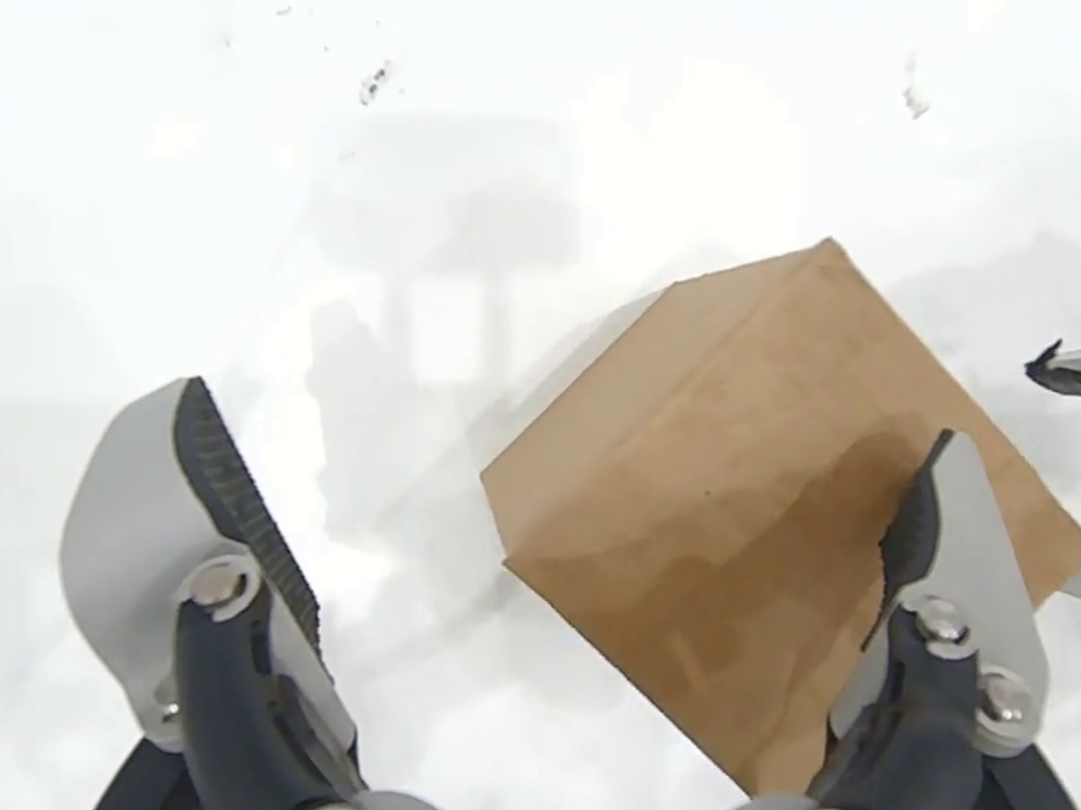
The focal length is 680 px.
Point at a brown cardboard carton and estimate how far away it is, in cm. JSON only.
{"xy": [702, 498], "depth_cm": 11.6}
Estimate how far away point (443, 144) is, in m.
0.180
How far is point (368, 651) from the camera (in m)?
0.190
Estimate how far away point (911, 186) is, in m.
0.209
